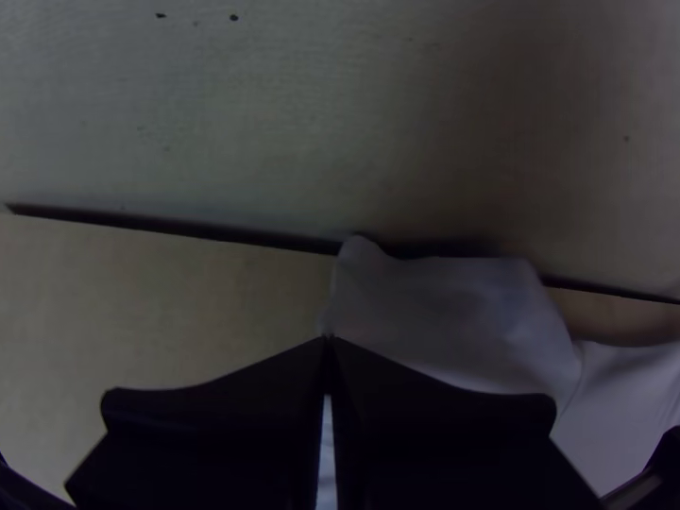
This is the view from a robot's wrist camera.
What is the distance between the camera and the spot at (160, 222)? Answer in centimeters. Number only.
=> 22.6
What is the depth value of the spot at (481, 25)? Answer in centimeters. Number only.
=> 9.2
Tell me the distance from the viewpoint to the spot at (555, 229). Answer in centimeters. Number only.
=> 20.7
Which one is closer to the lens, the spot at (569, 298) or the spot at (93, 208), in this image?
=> spot at (93, 208)
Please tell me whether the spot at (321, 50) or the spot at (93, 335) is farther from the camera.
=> spot at (93, 335)
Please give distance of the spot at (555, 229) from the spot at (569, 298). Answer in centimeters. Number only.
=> 10.7
